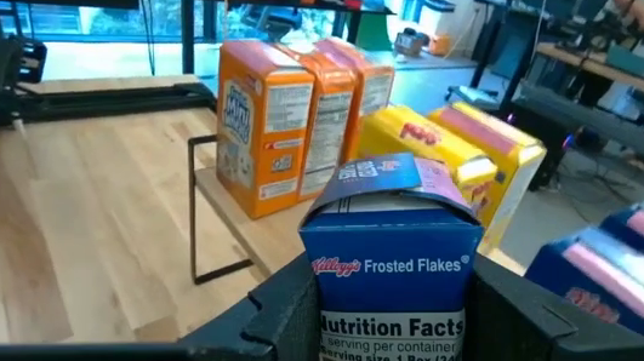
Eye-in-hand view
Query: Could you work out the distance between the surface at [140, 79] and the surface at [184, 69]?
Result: The real-world distance between the surface at [140, 79] and the surface at [184, 69] is approximately 2126 mm.
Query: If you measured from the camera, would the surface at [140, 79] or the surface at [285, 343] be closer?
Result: Of the surface at [140, 79] and the surface at [285, 343], the camera is closer to the surface at [285, 343].
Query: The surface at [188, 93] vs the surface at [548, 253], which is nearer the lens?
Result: Of the two, the surface at [188, 93] and the surface at [548, 253], the one nearest the camera is the surface at [548, 253].
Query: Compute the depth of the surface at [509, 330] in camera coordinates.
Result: In camera coordinates, the surface at [509, 330] has a depth of 66 mm.
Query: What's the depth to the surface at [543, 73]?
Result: Measured from the camera, the surface at [543, 73] is 3018 mm away.
